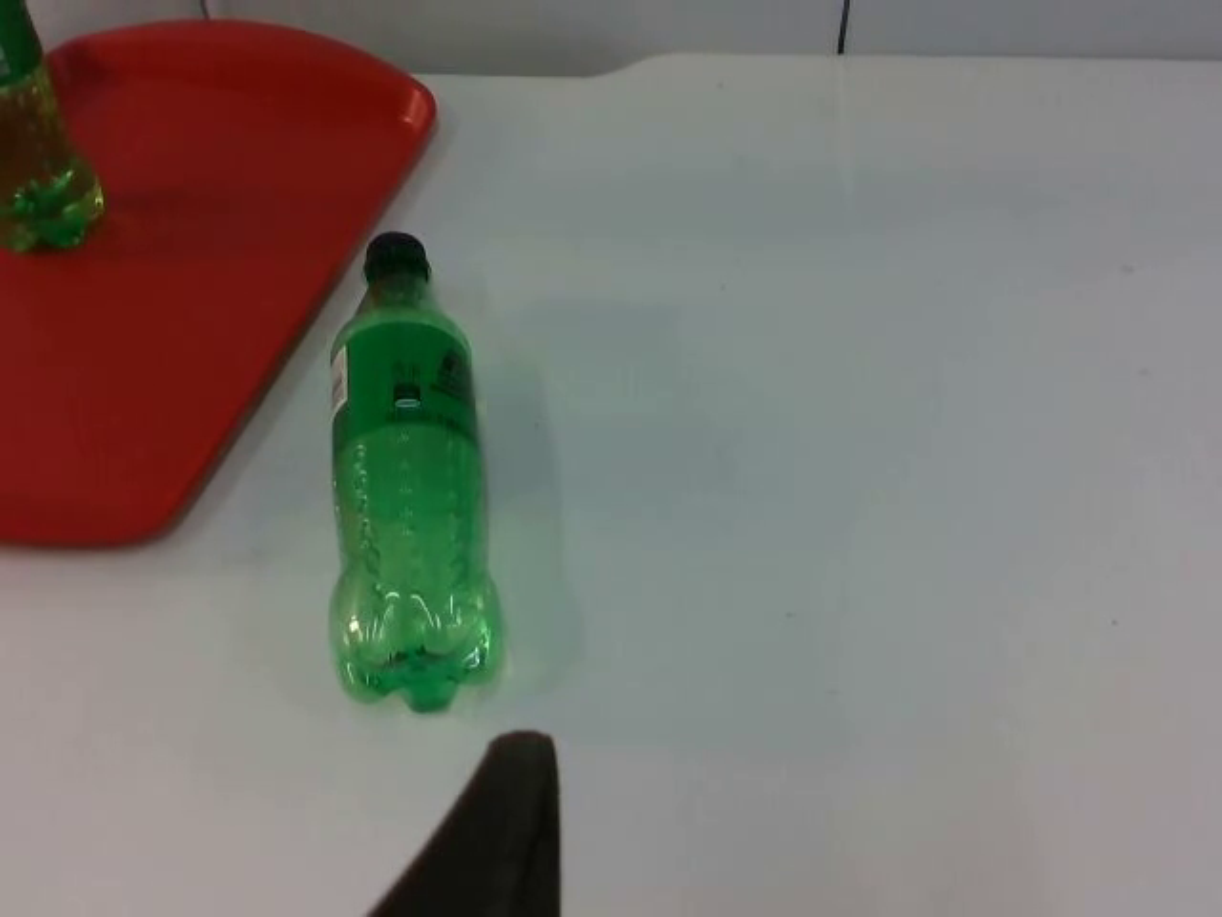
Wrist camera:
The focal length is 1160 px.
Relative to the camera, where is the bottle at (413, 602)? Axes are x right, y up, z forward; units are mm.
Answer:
-71, -40, 422
